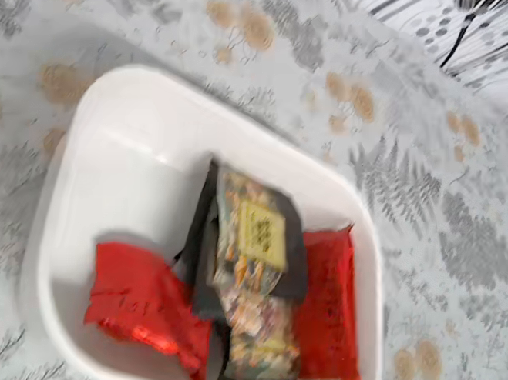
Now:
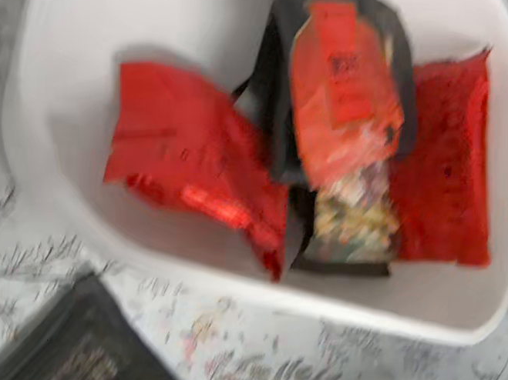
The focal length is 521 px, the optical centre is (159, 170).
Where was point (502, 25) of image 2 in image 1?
[359, 208]
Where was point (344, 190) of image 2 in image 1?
[250, 327]
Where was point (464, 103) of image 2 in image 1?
[337, 262]
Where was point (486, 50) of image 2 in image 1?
[351, 224]
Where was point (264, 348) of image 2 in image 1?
out of view
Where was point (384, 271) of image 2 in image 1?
out of view
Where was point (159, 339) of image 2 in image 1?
out of view
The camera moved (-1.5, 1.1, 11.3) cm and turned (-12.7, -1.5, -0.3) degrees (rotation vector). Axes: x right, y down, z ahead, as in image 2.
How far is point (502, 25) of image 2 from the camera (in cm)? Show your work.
Match in image 1: (359, 208)
Lens distortion: small, but non-square pixels can throw off triangulation
Depth by eye ≈ 25.9 cm
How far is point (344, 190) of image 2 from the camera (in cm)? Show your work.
Match in image 1: (250, 327)
Lens distortion: small, but non-square pixels can throw off triangulation
Depth by eye ≈ 22.7 cm
